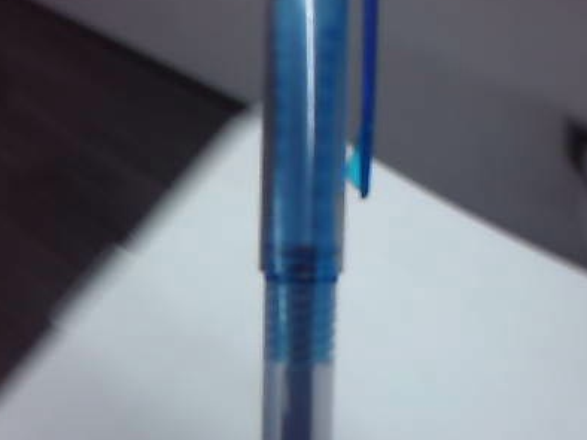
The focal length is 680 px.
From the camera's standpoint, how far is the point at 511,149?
0.987 m

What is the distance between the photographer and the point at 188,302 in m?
0.554

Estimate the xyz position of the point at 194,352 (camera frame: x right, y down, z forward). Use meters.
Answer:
(-0.075, 0.101, 0.526)

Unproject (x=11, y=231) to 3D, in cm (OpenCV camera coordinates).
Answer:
(-62.4, 2.7, 156.9)

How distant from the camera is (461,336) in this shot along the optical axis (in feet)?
1.547

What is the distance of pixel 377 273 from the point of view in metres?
0.519

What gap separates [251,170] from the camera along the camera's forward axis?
0.614 metres

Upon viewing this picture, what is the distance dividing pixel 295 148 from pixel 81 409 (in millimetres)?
485

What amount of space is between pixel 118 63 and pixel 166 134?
0.324 meters

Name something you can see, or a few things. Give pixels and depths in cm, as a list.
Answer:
- cap (313, 79): 9.2 cm
- pen (297, 385): 9.7 cm

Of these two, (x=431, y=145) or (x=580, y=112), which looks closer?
(x=580, y=112)

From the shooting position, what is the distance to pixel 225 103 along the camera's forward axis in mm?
1602

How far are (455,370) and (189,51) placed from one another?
48.59 inches

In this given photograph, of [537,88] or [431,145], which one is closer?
[537,88]

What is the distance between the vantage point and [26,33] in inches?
77.89

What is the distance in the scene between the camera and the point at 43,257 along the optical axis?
59.01 inches

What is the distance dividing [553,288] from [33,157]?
1472 millimetres
